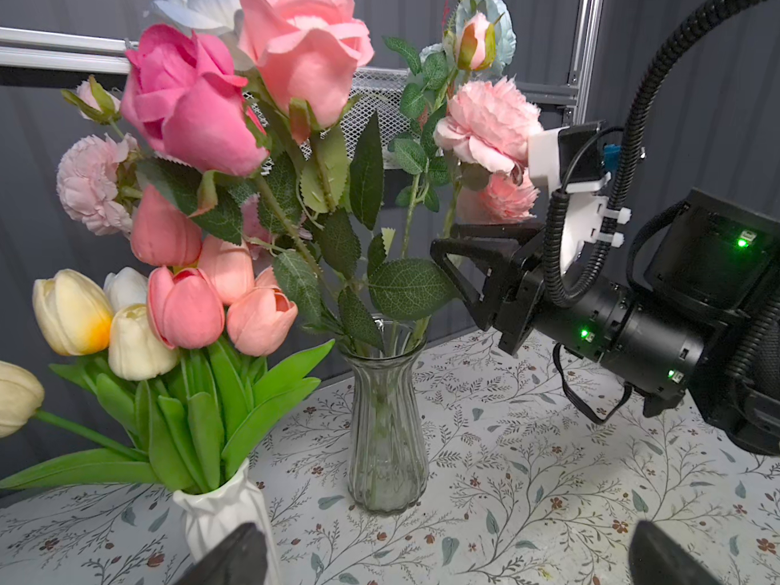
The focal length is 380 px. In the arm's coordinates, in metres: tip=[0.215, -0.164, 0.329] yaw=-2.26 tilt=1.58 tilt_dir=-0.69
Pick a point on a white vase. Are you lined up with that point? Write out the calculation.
White vase: at (228, 507)
Going straight down, the gripper lands: below the picture
Offset right in the picture ≈ -0.161 m
Offset up in the picture ≈ 0.137 m
Picture right, in the arm's axes = (cos(yaw), sin(yaw)) = (cos(-2.26), sin(-2.26)) = (-0.636, -0.772)
Picture up, in the arm's axes = (-sin(yaw), cos(yaw)) = (0.772, -0.636)
Move = offset right × picture right + offset up × picture up = -0.161 × (-0.636, -0.772) + 0.137 × (0.772, -0.636) = (0.208, 0.037) m
Goal = tip + move = (0.215, -0.164) + (0.208, 0.037) = (0.423, -0.127) m
Distance to move = √(0.208² + 0.037²) = 0.211 m
Lined up (within 0.02 m)? 0.211 ≥ 0.02, so no
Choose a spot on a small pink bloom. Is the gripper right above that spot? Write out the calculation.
Small pink bloom: at (487, 126)
Going straight down, the gripper lands: below the picture
Offset right in the picture ≈ 0.028 m
Offset up in the picture ≈ 0.208 m
Picture right, in the arm's axes = (cos(yaw), sin(yaw)) = (cos(-2.26), sin(-2.26)) = (-0.636, -0.772)
Picture up, in the arm's axes = (-sin(yaw), cos(yaw)) = (0.772, -0.636)
Move = offset right × picture right + offset up × picture up = 0.028 × (-0.636, -0.772) + 0.208 × (0.772, -0.636) = (0.143, -0.154) m
Goal = tip + move = (0.215, -0.164) + (0.143, -0.154) = (0.358, -0.318) m
Distance to move = √(0.143² + (-0.154)²) = 0.210 m
Lined up (within 0.02 m)? 0.210 ≥ 0.02, so no
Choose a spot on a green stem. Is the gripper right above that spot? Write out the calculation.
Green stem: at (57, 421)
Going straight down, the gripper lands: below the picture
Offset right in the picture ≈ -0.211 m
Offset up in the picture ≈ 0.102 m
Picture right, in the arm's axes = (cos(yaw), sin(yaw)) = (cos(-2.26), sin(-2.26)) = (-0.636, -0.772)
Picture up, in the arm's axes = (-sin(yaw), cos(yaw)) = (0.772, -0.636)
Move = offset right × picture right + offset up × picture up = -0.211 × (-0.636, -0.772) + 0.102 × (0.772, -0.636) = (0.213, 0.098) m
Goal = tip + move = (0.215, -0.164) + (0.213, 0.098) = (0.428, -0.066) m
Distance to move = √(0.213² + 0.098²) = 0.234 m
Lined up (within 0.02 m)? 0.234 ≥ 0.02, so no
